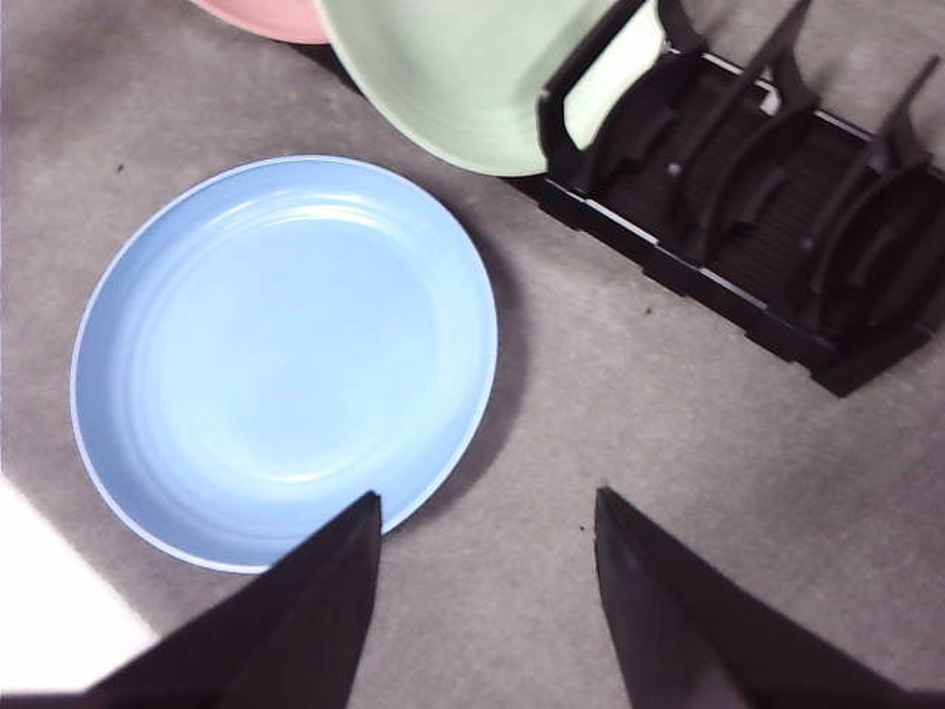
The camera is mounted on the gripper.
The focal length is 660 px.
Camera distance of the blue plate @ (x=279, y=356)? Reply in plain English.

The depth is 0.325 m.

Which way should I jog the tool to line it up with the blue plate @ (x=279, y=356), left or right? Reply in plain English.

Hmm, left.

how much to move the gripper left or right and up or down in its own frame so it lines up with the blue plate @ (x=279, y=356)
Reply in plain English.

It's 0.100 m left and 0.047 m down.

